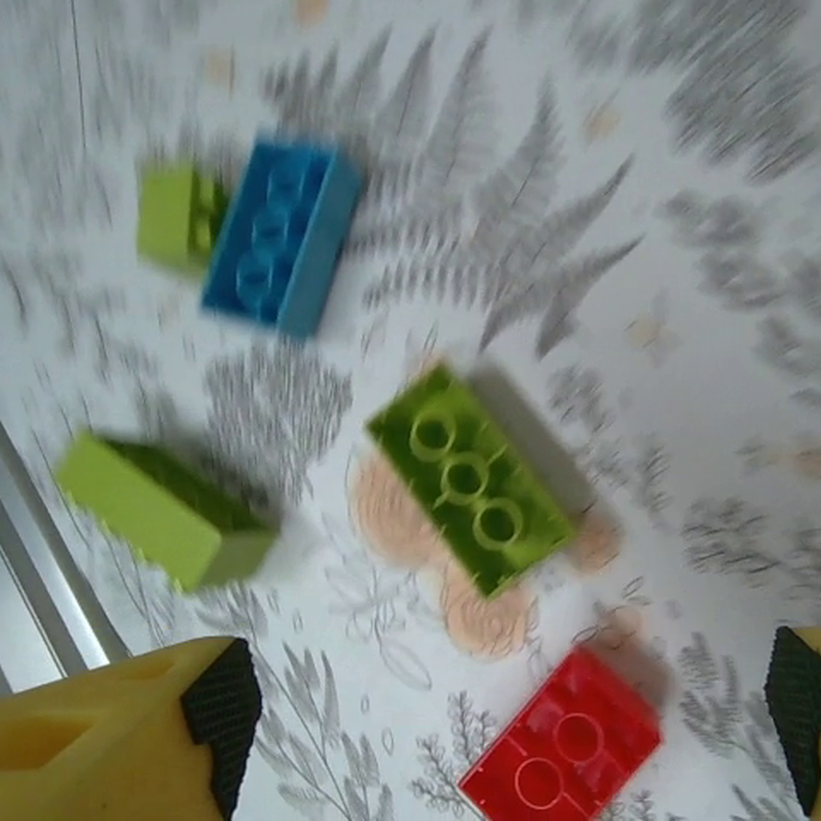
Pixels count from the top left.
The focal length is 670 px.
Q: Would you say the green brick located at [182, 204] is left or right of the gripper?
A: For the green brick located at [182, 204], it's left.
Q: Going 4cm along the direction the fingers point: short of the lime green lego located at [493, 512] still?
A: Yes.
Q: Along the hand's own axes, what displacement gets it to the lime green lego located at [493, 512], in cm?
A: Shift 0.4cm to the left, 3.6cm down and 9.2cm forward.
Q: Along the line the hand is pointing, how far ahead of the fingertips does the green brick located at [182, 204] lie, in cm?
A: 15.3cm or so.
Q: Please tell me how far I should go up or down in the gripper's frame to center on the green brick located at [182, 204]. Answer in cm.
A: For the arm to point straight at the green brick located at [182, 204], its up/down shift in gripper coordinates is 4.1cm up.
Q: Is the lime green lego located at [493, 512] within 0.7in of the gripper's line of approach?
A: No.
